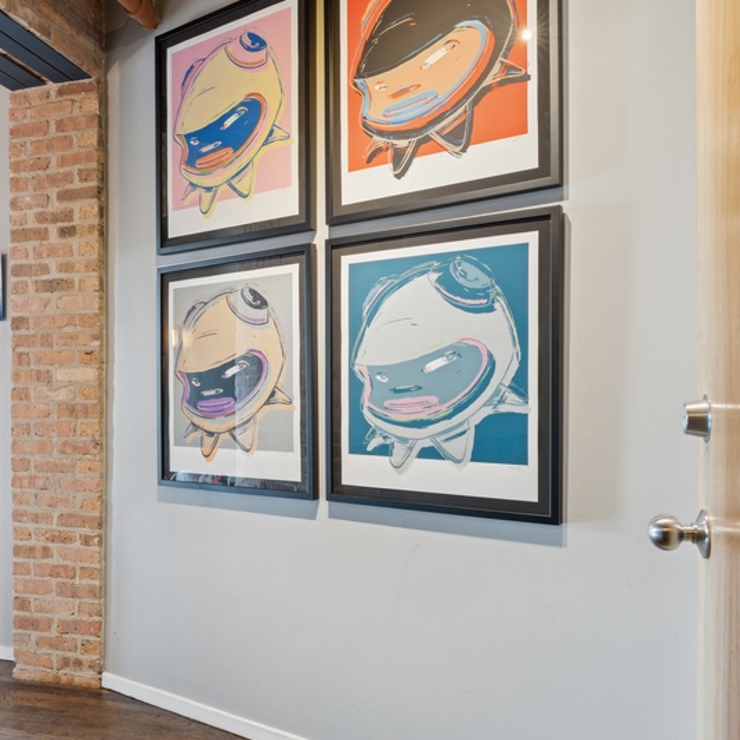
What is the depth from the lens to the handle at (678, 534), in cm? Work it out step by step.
Opposite edges: (647, 534), (710, 534)
Actual size parallel to the image plane ≈ 8.9 cm
Size in pixels = 710 - 647 = 63 px
Focal length ≈ 660 px
Depth = focal length · actual size / size in pixels = 660 · 8.9 / 63 = 93.2 cm
